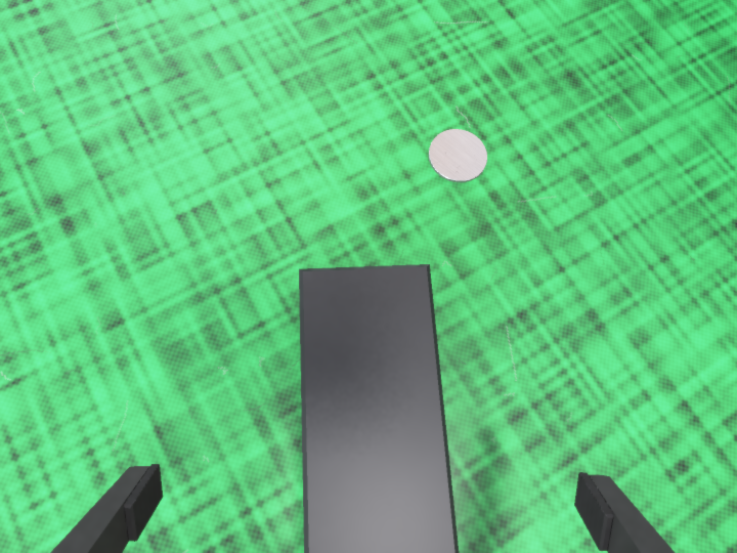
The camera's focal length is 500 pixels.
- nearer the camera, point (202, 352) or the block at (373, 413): block at (373, 413)
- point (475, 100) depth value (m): 0.23
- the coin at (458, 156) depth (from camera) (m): 0.22
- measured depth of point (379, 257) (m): 0.21
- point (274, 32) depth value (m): 0.24
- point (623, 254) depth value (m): 0.21
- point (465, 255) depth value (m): 0.21
